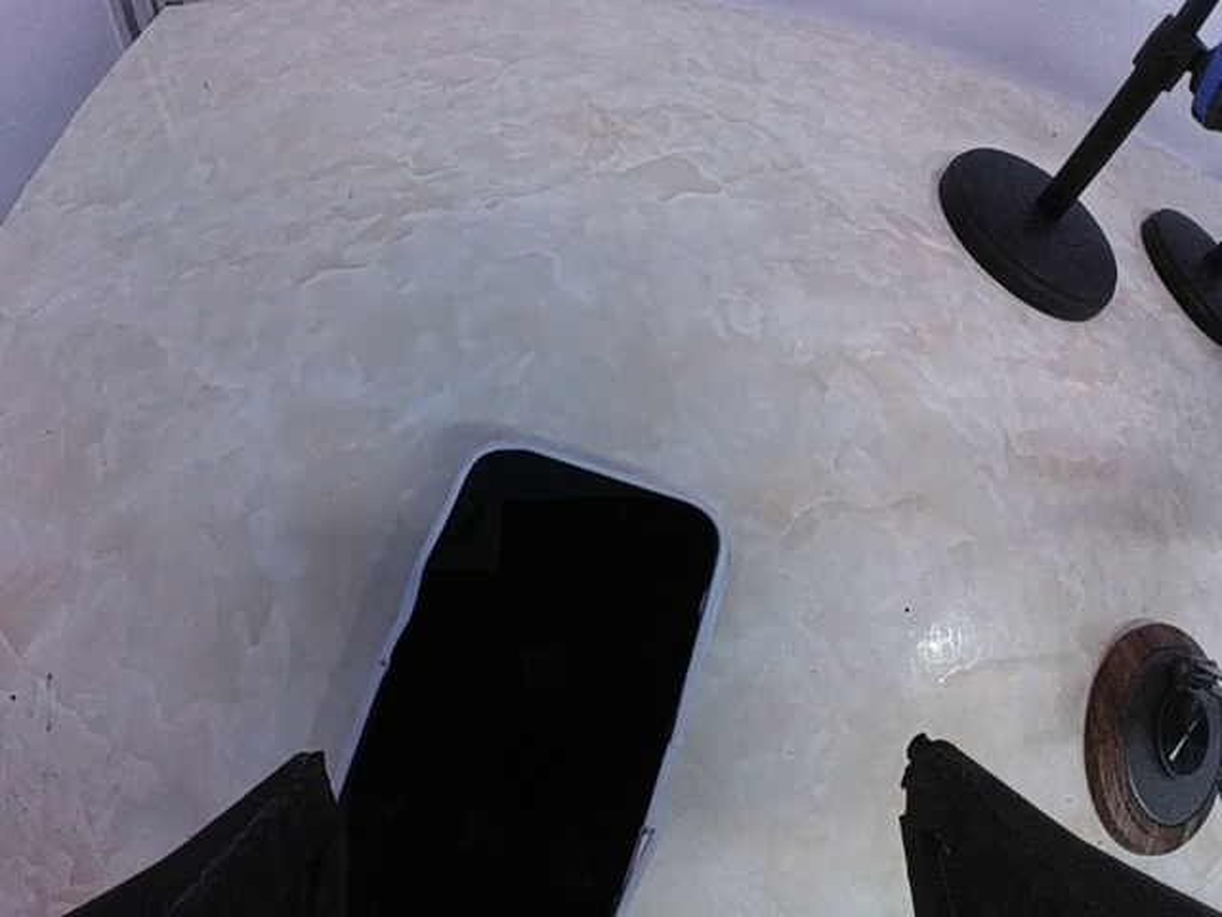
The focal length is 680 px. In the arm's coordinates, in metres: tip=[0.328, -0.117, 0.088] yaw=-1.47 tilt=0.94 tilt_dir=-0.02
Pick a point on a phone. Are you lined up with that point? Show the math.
Phone: pixel (516, 736)
Going straight down, the gripper lands at: (578, 788)
Gap right in the image ≈ -0.017 m
Gap up in the image ≈ 0.014 m
Image right, in the arm's axes = (cos(yaw), sin(yaw)) = (cos(-1.47), sin(-1.47)) = (0.101, -0.995)
Image up, in the arm's axes = (-sin(yaw), cos(yaw)) = (0.995, 0.101)
Move = gap right × image right + gap up × image up = -0.017 × (0.101, -0.995) + 0.014 × (0.995, 0.101) = (0.012, 0.018) m
Goal = tip + move = (0.328, -0.117) + (0.012, 0.018) = (0.340, -0.099) m
Length of the move = √(0.012² + 0.018²) = 0.022 m
Lined up (within 0.02 m)? 0.022 ≥ 0.02, so no
